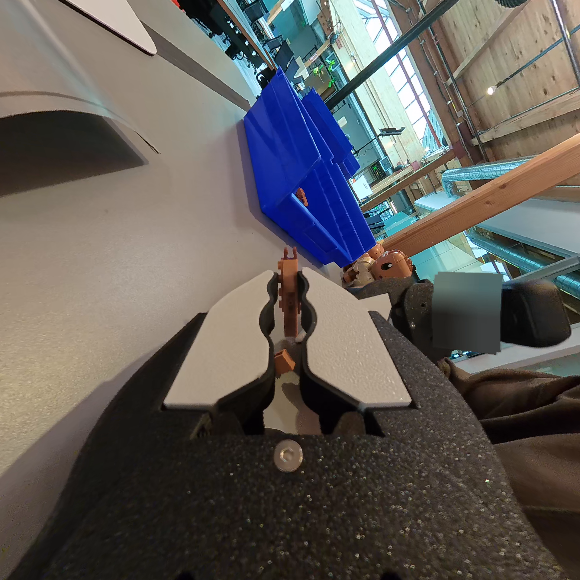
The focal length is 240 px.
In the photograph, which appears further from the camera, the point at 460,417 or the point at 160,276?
the point at 160,276

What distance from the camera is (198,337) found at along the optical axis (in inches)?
3.30

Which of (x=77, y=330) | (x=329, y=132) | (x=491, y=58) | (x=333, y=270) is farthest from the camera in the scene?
(x=491, y=58)

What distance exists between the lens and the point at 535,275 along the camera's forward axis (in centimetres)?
262.5

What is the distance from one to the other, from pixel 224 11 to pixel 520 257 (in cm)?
454.8

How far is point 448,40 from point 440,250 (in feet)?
12.123

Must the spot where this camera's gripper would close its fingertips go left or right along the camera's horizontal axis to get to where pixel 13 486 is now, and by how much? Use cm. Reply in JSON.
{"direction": "left", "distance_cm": 8.4}

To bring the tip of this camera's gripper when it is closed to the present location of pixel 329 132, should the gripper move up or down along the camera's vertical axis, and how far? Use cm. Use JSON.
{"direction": "up", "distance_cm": 56.0}

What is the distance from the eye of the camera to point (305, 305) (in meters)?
0.100

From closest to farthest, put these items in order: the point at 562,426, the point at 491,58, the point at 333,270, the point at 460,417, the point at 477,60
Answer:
the point at 460,417
the point at 562,426
the point at 333,270
the point at 491,58
the point at 477,60

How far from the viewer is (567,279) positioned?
9.768 ft

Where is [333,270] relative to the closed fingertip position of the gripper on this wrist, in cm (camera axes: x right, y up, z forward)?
(9.5, 3.3, 37.5)

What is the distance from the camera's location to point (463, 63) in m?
3.939

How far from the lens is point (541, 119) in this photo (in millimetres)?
3099

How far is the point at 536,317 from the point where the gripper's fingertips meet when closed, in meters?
0.156

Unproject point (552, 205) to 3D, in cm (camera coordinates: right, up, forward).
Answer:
(376.0, 121.4, 348.8)

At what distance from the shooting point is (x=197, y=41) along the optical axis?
444mm

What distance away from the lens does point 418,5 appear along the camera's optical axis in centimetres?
439.4

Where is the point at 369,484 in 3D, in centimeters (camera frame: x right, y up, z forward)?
(1.5, -3.6, 4.5)

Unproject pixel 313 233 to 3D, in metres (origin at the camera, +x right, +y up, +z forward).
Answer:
(0.035, 0.084, 0.364)

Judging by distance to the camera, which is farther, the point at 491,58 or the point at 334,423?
the point at 491,58

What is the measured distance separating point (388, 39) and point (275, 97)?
6.661m

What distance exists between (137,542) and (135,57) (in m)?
0.366

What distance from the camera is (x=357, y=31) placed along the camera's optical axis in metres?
4.874

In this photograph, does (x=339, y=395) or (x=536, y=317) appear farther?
(x=536, y=317)

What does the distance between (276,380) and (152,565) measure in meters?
0.168

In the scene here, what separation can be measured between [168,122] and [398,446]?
12.17 inches
